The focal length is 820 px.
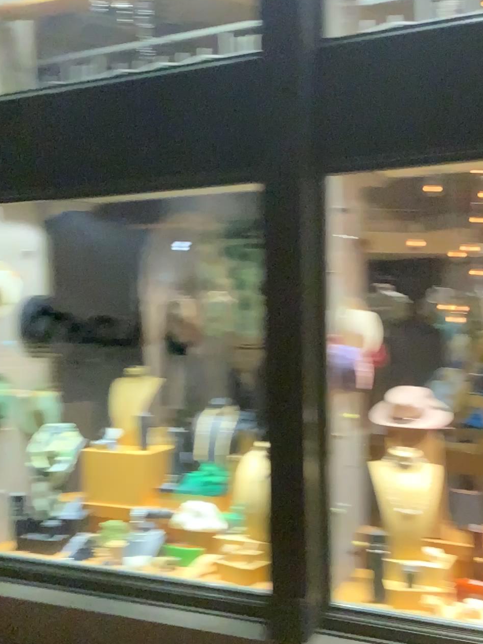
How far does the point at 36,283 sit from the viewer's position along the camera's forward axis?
463 centimetres

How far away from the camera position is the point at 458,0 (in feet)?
14.9

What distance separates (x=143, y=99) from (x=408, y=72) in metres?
1.22

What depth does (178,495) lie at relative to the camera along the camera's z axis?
456 centimetres

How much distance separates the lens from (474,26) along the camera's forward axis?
9.98 feet

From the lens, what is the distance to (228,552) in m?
4.06

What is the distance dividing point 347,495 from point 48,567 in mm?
1591

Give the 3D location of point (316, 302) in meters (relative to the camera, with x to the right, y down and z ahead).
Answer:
(0.30, -0.07, 3.27)

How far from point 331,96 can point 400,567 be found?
6.47 ft

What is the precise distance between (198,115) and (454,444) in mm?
1852

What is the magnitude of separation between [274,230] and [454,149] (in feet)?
2.49

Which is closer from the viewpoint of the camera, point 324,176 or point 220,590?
point 324,176

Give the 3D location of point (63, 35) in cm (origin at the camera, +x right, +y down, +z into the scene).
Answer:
(-98, -159, 454)

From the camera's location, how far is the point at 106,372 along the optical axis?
4938 mm

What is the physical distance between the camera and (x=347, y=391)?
135 inches

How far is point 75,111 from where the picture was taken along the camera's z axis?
390 centimetres

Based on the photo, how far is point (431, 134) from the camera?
3155 millimetres

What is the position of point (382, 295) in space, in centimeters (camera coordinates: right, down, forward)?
(66, -12, 385)

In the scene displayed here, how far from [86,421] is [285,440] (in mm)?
1861
